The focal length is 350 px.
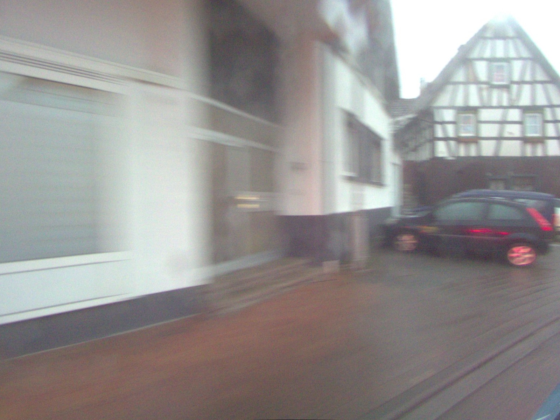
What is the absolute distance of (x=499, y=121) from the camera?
16780mm

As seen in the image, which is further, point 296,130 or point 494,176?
point 494,176

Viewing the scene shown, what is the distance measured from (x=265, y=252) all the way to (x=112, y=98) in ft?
11.2

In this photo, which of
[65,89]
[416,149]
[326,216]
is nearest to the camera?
[65,89]

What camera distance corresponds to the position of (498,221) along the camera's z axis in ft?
25.4

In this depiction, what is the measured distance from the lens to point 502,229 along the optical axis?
7.65 m

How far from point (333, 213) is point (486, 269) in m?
3.49

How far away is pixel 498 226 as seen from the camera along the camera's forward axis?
821 centimetres

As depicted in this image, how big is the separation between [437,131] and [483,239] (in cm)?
1070

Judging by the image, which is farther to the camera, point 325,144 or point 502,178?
point 502,178

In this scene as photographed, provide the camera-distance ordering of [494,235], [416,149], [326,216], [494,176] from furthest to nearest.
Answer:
[416,149] → [494,176] → [494,235] → [326,216]

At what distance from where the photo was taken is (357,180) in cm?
838

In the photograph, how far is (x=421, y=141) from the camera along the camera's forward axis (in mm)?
19019

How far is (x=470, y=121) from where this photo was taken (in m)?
16.8

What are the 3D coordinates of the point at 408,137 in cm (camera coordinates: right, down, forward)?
(821, -442, 2167)

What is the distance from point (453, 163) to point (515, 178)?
3370 millimetres

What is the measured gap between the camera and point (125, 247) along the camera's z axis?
3.86 m

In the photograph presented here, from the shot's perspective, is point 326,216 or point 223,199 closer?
point 223,199

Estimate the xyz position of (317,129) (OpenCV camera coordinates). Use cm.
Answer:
(71, -143, 641)

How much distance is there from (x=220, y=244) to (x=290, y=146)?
2561 mm

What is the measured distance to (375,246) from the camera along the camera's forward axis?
29.5 feet

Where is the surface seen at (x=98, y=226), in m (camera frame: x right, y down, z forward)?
(-1.88, 0.17, 3.71)

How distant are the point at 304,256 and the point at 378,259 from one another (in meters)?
1.99
